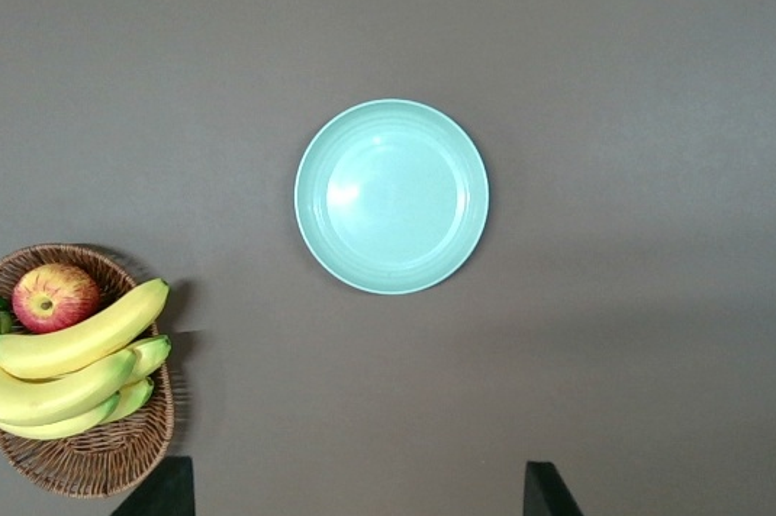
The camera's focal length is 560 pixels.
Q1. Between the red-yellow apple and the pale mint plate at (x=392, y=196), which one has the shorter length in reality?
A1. the red-yellow apple

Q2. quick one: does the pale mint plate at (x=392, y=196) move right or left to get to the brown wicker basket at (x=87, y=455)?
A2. left

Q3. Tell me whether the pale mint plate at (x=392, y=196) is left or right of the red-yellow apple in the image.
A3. right

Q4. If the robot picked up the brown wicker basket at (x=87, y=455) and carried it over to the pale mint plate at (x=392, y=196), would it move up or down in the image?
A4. up

